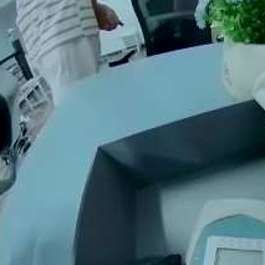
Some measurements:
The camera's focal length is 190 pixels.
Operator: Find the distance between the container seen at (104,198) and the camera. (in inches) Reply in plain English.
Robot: 5.0 inches or so.
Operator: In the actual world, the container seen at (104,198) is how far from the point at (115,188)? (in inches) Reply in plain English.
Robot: Roughly 0.6 inches.
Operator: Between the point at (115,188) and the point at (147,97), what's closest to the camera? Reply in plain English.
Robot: The point at (115,188) is nearer the lens.
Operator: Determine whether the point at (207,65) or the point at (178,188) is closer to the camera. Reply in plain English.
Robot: I'd say the point at (178,188).
